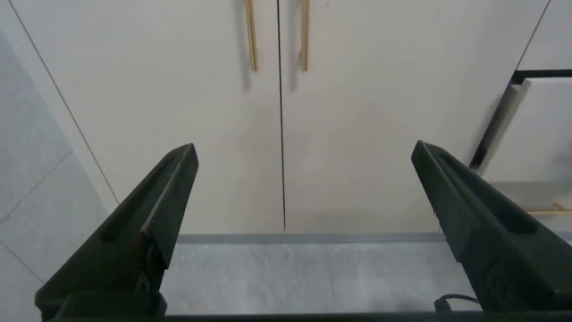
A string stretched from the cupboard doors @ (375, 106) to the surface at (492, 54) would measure 20 cm.
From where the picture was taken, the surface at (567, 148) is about 59 cm away.
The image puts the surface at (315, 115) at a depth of 54 cm.
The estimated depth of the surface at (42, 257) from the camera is 52 cm.
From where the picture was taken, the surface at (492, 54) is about 47 cm away.
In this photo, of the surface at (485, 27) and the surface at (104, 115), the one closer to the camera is the surface at (485, 27).
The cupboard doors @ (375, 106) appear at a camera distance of 53 cm.
